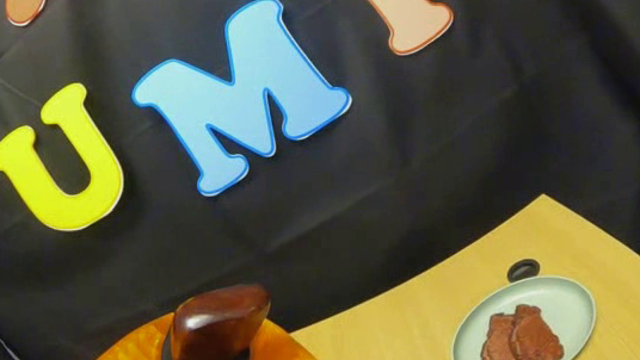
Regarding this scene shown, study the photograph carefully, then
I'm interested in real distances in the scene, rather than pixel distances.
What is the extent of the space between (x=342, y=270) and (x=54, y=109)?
72.8 centimetres

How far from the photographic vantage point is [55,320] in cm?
76.6

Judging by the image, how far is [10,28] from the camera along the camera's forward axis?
617 mm

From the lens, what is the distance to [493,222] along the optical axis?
31.00 inches

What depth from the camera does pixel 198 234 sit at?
751 millimetres

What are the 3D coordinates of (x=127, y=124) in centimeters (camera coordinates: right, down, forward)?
(-38.2, -12.5, 69.6)

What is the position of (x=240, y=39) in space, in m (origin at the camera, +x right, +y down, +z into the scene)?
(-0.140, -0.303, 0.682)

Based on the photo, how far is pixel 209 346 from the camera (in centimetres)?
9.9

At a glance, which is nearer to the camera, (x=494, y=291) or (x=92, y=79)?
(x=494, y=291)

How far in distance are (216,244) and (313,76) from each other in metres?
0.423

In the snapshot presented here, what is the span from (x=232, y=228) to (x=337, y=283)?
0.257m

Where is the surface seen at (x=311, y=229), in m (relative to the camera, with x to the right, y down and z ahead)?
(-0.015, 0.110, 0.762)

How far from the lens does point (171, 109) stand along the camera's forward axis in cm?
69.6

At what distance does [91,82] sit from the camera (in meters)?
0.670

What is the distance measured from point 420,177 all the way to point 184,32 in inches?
22.23

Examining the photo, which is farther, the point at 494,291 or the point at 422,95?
the point at 422,95

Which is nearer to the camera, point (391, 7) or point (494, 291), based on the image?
point (494, 291)

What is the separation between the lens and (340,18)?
689 mm

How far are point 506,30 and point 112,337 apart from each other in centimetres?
121.2

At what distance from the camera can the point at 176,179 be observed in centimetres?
72.6

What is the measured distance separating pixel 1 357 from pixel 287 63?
115.6 cm
